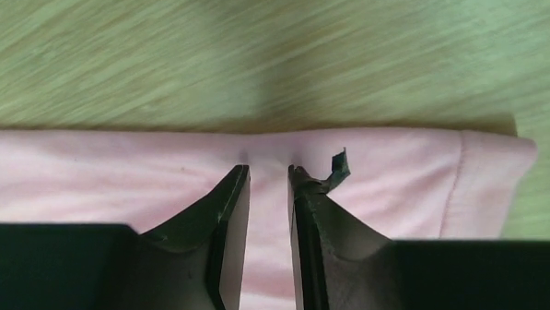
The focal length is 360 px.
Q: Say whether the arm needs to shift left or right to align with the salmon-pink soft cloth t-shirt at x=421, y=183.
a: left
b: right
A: b
